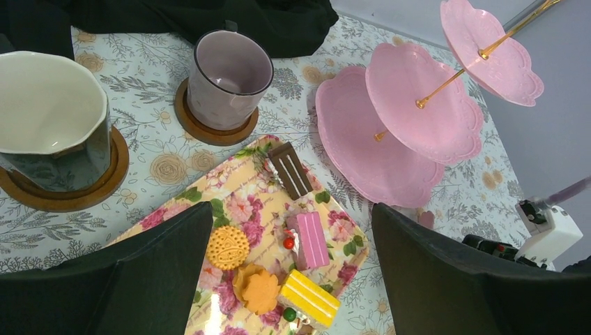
camera depth of the orange flower cake: 0.302m
the cream-lined dark mug at column 52, row 118 depth: 0.269m
nearest pick (the yellow slice at column 309, row 296, the brown slice at column 290, row 169): the yellow slice
the yellow slice at column 309, row 296 physical width: 0.035m
the brown slice at column 290, row 169 span across: 0.034m
spatial distance the mauve-grey mug at column 230, row 73 to the brown slice at column 290, row 169: 0.148m
the pink slice at column 311, row 239 z distance from camera: 0.354m
